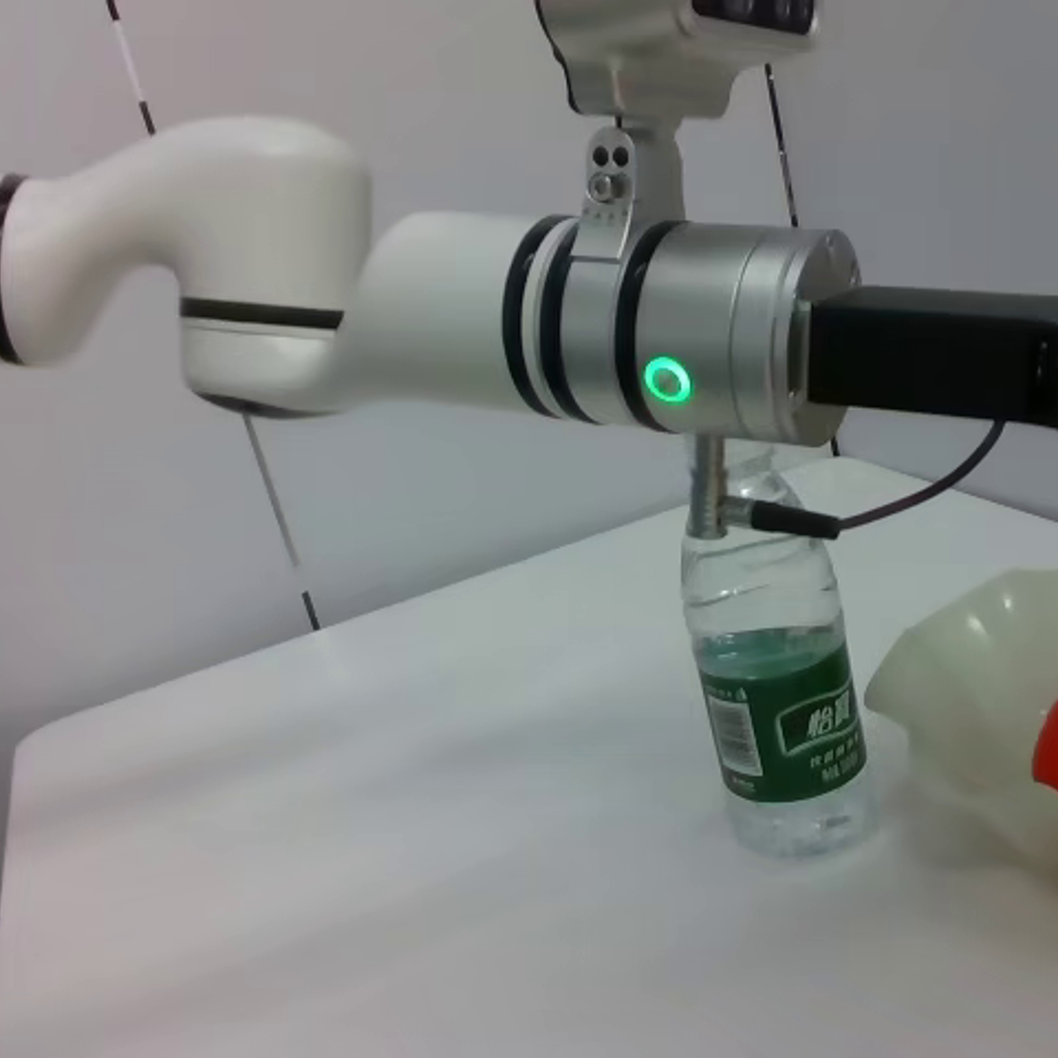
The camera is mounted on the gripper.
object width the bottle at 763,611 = 0.06 m.
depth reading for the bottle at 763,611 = 0.49 m.
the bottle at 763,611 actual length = 0.13 m.
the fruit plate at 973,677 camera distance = 0.57 m.
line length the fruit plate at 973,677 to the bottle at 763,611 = 0.13 m.
